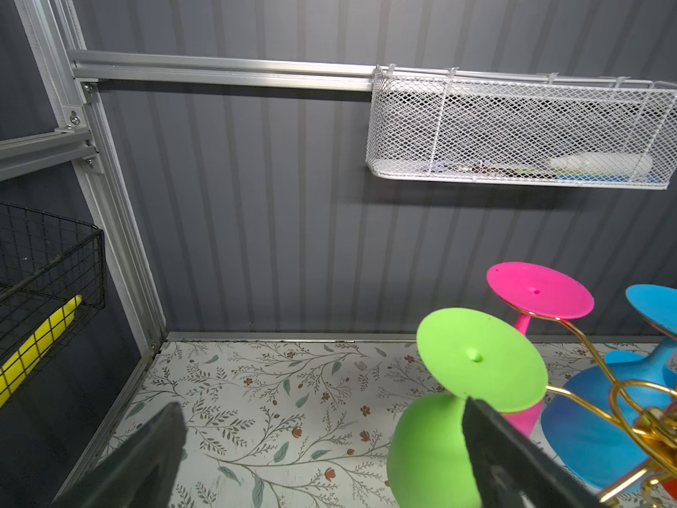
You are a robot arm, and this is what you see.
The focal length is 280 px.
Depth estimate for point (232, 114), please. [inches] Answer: It's 17.1 inches away.
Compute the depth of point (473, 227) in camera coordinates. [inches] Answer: It's roughly 21.7 inches from the lens.
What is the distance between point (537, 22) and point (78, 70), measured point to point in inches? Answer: ~24.9 inches
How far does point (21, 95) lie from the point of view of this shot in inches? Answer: Roughly 13.1 inches.
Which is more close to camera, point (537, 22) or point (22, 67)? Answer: Point (22, 67) is closer to the camera.
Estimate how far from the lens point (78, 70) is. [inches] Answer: That's 14.6 inches.
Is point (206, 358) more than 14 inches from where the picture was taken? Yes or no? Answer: Yes.
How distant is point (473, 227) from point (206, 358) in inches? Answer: Around 22.3 inches, point to point.
